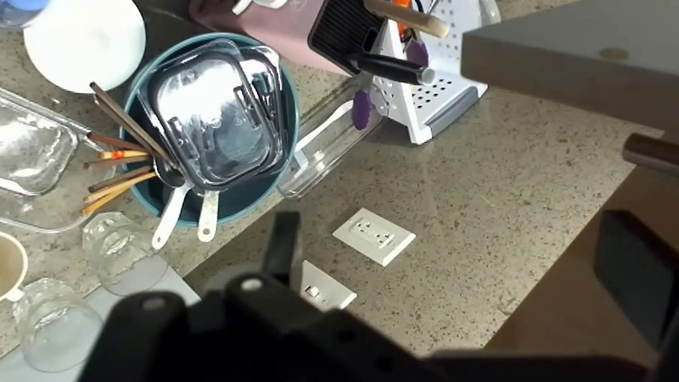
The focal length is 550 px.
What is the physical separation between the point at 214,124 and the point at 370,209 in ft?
0.95

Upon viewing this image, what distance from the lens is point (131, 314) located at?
105 millimetres

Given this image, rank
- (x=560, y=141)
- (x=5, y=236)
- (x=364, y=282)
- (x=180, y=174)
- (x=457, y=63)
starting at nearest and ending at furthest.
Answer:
1. (x=5, y=236)
2. (x=180, y=174)
3. (x=364, y=282)
4. (x=560, y=141)
5. (x=457, y=63)

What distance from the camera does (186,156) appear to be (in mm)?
683

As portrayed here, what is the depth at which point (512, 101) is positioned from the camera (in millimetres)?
984

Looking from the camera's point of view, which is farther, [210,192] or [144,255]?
[144,255]

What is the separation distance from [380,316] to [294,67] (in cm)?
41.2

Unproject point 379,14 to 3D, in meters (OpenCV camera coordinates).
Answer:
(0.045, -0.199, 0.614)

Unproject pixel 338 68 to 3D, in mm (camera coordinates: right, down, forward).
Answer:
(-1, -143, 637)

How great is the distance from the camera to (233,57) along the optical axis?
0.67 meters

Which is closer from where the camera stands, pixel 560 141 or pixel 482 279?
pixel 482 279

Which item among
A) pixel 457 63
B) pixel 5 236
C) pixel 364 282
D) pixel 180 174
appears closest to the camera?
pixel 5 236

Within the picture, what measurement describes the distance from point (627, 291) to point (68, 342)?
71.8 cm

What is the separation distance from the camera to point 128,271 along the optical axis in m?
0.78

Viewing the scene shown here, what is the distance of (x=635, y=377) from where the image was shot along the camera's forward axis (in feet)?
0.30

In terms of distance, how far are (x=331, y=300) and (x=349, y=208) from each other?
0.18m

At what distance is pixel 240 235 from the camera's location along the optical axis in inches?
35.58

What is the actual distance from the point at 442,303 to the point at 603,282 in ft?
1.84

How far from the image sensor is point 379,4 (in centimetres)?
60.4

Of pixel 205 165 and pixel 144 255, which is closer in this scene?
pixel 205 165

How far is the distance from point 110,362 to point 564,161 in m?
0.84

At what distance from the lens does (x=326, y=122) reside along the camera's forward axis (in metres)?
0.93

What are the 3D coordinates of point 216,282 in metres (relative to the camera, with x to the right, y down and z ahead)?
(-0.186, 0.140, 0.842)
